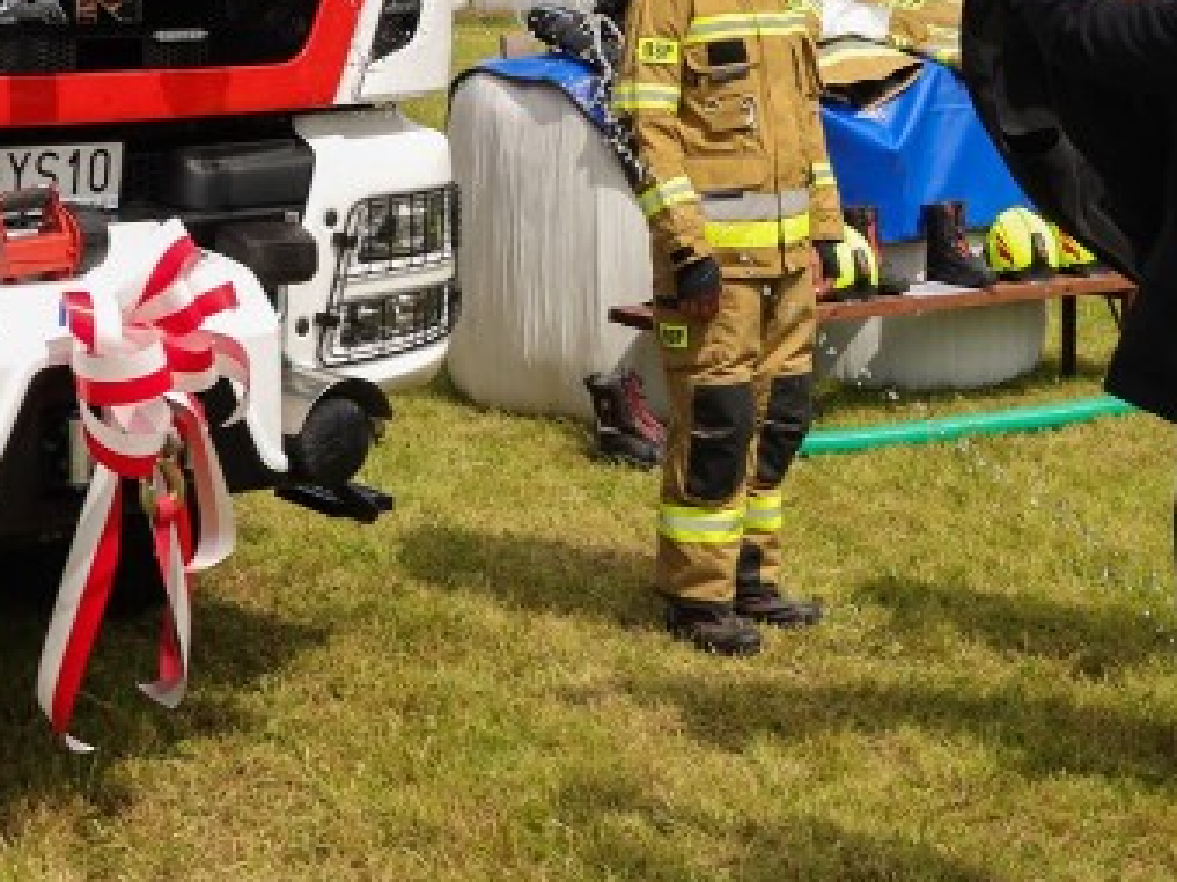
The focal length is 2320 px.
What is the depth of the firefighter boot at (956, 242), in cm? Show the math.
Endpoints: (958, 202), (958, 288)
Actual size ≈ 31.4 cm
Size in pixels = 288 - 202 = 86 px
Depth = focal length * actual size / size in pixels = 2320 * 31.4 / 86 = 847.1 cm
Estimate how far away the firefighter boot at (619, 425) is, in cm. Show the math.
Endpoints: (629, 369), (629, 467)
Actual size ≈ 32.0 cm
Size in pixels = 467 - 369 = 98 px
Depth = focal length * actual size / size in pixels = 2320 * 32.0 / 98 = 757.6 cm
